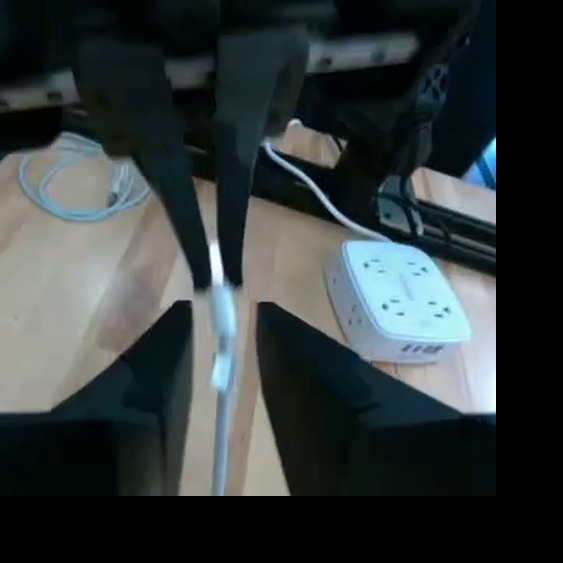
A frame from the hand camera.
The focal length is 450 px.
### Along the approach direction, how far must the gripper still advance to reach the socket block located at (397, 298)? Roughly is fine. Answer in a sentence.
The approach-axis offset between the TCP and the socket block located at (397, 298) is 0.24 metres.

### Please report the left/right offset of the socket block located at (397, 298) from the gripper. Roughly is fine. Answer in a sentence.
The left-right offset of the socket block located at (397, 298) with respect to the end effector is 0.16 metres to the right.

